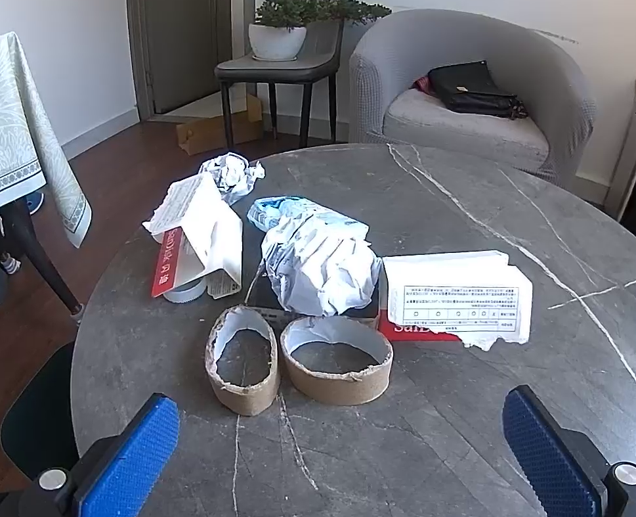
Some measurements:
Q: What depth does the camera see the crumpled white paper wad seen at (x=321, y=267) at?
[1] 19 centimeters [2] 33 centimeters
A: [1] 19 centimeters
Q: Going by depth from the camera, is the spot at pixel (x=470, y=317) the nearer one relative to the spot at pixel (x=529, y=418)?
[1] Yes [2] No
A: [2] No
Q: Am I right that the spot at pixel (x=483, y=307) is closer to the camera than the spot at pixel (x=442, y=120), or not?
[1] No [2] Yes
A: [2] Yes
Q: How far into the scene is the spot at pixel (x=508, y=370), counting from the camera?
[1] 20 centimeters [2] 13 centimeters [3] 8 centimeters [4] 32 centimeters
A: [1] 20 centimeters
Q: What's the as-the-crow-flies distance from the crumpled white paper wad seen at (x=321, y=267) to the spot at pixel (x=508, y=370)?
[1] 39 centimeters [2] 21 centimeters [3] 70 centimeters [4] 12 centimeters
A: [4] 12 centimeters
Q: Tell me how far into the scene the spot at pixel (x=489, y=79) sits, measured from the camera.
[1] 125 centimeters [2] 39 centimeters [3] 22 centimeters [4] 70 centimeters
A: [1] 125 centimeters
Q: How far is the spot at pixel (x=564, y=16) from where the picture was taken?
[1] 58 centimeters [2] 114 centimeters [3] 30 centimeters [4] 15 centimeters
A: [2] 114 centimeters
